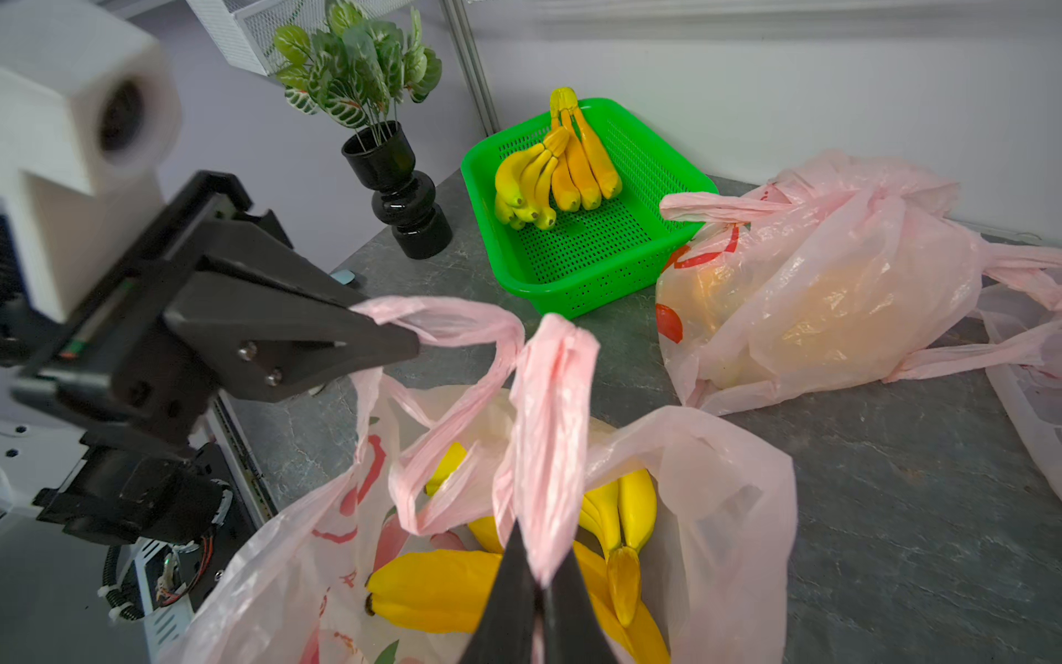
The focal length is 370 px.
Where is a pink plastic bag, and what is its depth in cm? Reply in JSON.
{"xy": [831, 273], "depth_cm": 26.7}
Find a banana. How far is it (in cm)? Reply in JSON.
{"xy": [506, 178], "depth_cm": 52.9}
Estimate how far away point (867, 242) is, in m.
0.264
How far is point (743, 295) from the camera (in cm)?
32.0
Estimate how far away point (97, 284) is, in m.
0.111
